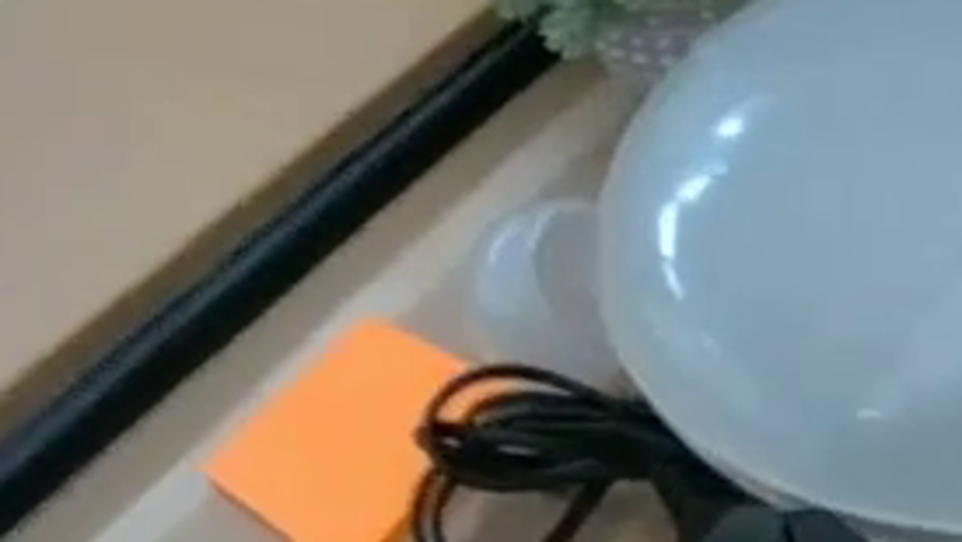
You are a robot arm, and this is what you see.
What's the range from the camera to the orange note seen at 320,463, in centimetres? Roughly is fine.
34 cm
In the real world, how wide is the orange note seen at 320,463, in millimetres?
75 mm
